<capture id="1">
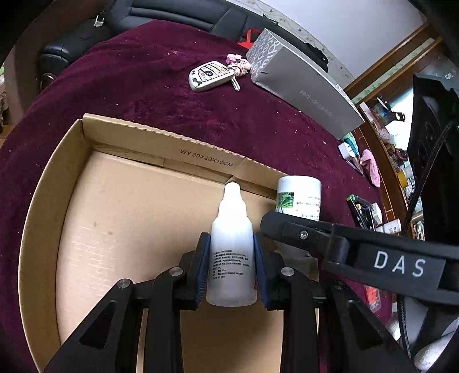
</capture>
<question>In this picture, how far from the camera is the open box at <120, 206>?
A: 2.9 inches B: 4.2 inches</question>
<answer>B</answer>
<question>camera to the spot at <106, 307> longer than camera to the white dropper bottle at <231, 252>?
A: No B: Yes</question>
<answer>A</answer>
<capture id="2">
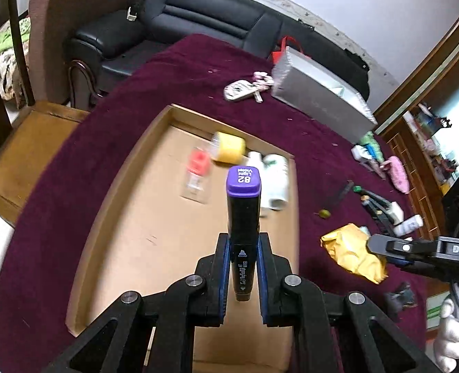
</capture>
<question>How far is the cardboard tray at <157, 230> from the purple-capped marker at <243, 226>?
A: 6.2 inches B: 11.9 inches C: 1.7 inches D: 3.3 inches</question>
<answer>A</answer>
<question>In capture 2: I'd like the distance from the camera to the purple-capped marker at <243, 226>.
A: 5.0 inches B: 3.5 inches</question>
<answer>B</answer>
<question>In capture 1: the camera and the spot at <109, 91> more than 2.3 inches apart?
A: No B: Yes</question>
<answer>B</answer>
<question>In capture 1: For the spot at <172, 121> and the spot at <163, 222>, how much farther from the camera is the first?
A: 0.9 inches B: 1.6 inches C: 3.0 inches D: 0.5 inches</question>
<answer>B</answer>
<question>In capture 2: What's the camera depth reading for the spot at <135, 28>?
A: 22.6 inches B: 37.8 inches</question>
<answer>B</answer>
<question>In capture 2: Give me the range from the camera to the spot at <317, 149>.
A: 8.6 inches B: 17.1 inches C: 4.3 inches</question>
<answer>B</answer>
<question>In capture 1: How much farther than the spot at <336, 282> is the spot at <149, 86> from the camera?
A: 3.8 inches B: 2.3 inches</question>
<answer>A</answer>
